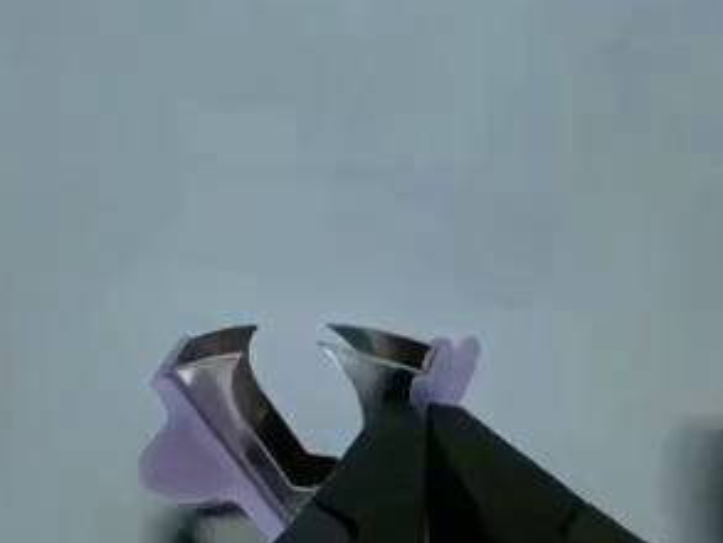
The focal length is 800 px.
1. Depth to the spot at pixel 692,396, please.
17.0 cm
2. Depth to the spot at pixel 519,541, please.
6.8 cm
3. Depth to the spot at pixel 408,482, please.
8.0 cm
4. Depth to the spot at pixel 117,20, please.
12.5 cm
